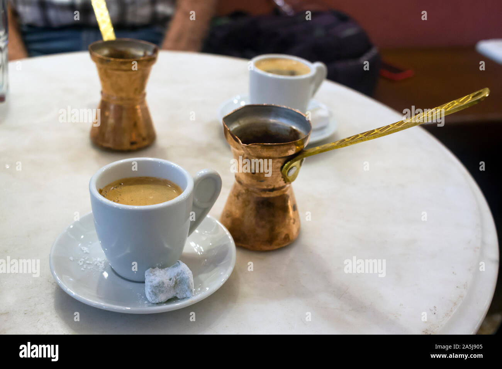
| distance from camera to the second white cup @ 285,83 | 67.9 centimetres. |
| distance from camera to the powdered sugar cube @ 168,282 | 47.4 centimetres. |
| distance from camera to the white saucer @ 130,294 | 48.4 centimetres. |
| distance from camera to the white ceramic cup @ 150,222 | 47.2 centimetres. |
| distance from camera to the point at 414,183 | 65.4 centimetres. |
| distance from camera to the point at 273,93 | 68.8 centimetres. |
